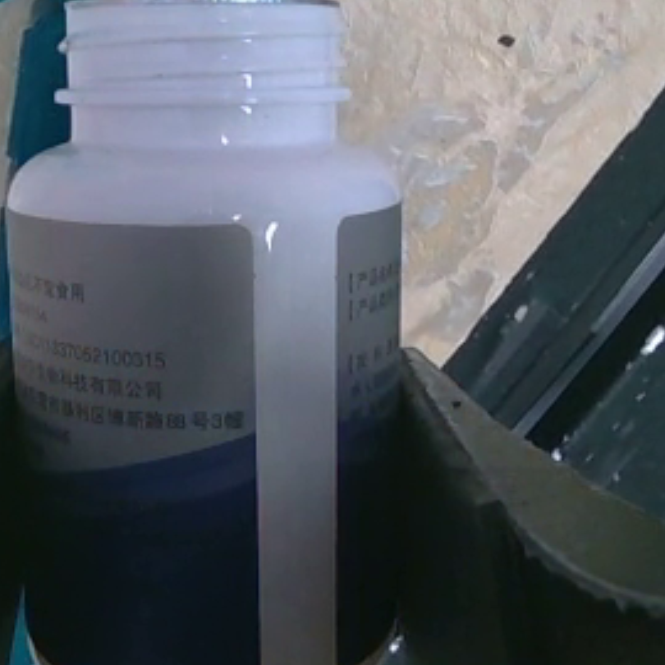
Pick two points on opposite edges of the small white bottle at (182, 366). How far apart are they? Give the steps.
Actual span ≈ 4.5 cm
Endpoints: (16, 366), (395, 366)
Span in the image = 395 − 16 = 379 px
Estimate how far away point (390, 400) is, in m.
0.116
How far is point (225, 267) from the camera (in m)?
0.102
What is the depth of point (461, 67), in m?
0.188
